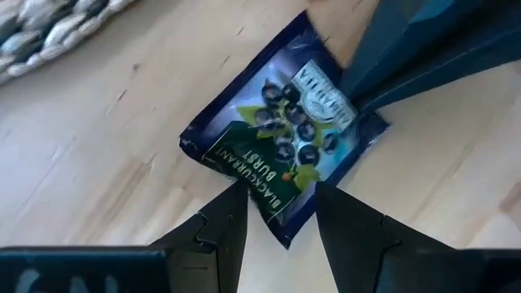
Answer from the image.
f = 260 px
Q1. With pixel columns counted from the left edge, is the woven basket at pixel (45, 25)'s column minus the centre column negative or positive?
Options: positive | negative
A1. negative

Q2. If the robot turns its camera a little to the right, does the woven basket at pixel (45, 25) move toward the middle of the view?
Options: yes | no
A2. no

